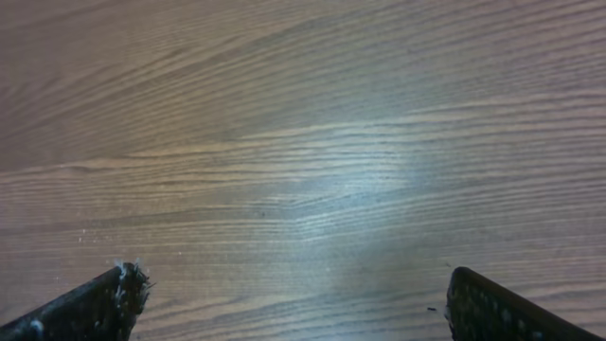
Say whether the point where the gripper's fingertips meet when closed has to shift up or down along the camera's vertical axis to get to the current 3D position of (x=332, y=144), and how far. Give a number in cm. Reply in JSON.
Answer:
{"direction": "up", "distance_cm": 5.9}

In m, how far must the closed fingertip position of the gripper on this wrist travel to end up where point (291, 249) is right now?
0.211

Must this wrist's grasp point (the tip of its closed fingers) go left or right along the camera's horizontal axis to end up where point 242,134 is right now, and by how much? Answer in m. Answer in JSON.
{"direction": "left", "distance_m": 0.062}

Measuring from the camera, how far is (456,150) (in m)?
0.281

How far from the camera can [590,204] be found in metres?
0.252

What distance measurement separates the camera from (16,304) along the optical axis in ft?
1.187

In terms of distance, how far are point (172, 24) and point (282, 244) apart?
0.969 ft

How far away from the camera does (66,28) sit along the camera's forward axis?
41.0 centimetres

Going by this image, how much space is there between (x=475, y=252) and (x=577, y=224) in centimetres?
8.2

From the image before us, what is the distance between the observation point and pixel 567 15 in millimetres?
278

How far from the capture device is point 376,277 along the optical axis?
281mm

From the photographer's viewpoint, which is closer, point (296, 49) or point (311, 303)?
point (311, 303)

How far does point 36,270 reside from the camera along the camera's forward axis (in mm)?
363

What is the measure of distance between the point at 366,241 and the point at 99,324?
0.243 m

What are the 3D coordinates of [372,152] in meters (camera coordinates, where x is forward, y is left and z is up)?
(0.298, -0.070, 0.015)

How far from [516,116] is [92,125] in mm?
463

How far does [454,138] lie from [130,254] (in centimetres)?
35.8

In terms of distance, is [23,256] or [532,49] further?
[23,256]

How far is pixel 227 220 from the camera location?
32.0 centimetres

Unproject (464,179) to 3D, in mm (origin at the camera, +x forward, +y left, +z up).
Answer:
(276, -148, -10)

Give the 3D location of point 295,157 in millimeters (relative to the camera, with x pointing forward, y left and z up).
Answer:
(314, 5, 11)

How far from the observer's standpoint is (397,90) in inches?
11.86

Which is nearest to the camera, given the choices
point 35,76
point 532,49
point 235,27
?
point 532,49

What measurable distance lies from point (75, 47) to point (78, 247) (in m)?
0.259

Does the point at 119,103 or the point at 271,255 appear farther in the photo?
the point at 119,103

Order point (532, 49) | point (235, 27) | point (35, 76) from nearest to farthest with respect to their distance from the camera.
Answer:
point (532, 49), point (235, 27), point (35, 76)

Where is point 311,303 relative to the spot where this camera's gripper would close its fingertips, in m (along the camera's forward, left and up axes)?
(0.195, -0.010, -0.093)
